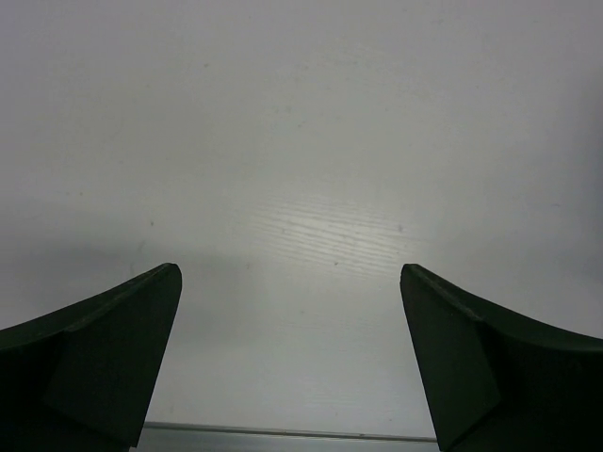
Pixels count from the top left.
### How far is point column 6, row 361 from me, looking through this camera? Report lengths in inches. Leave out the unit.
2.5

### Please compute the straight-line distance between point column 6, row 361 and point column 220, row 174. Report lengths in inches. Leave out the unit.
11.3

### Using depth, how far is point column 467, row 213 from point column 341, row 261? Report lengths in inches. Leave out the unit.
6.1

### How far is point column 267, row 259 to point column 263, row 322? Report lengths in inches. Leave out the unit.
2.3

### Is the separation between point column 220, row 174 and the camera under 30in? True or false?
true

